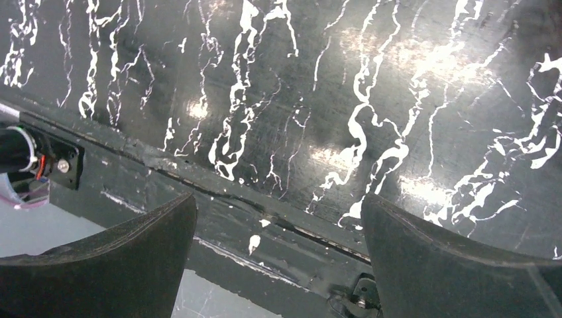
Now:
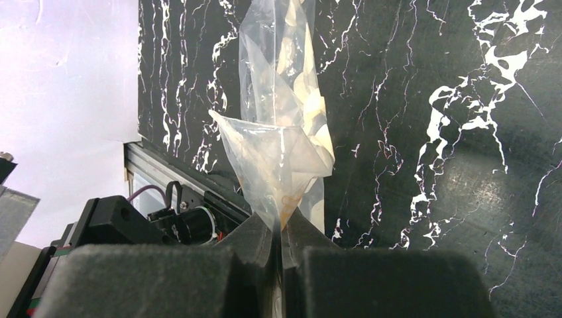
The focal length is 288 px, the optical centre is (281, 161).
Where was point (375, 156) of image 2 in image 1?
[200, 49]
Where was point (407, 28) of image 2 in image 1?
out of view
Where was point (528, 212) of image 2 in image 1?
[311, 88]
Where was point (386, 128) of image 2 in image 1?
[208, 20]
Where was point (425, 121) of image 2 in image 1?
[239, 12]
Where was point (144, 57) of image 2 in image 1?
out of view
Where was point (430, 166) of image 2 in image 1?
[244, 55]
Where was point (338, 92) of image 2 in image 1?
out of view
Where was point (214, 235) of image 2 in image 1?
[33, 159]
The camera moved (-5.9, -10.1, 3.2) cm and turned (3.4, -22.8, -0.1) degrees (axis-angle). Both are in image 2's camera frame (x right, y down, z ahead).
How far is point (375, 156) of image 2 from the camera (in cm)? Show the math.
Match in image 1: (200, 49)
Lens distortion: small
Corrected for the turn = (200, 49) rotated by (-3.4, 22.8, 0.1) degrees = (317, 71)
Disparity in y = 71 - 156 = -85 px
Pixels from centre = 71 - 161 = -90 px
Depth = (focal length * move down - pixels from centre * move ahead) / disparity = (288 * (-10.1) - (-90) * 3.2) / (-85) = (-2908.8 - (-288)) / (-85) = -2620.8 / (-85) = 30.8 cm
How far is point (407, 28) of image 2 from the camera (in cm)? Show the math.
Match in image 1: out of view, so can't triangulate
Depth ~ 26.7 cm
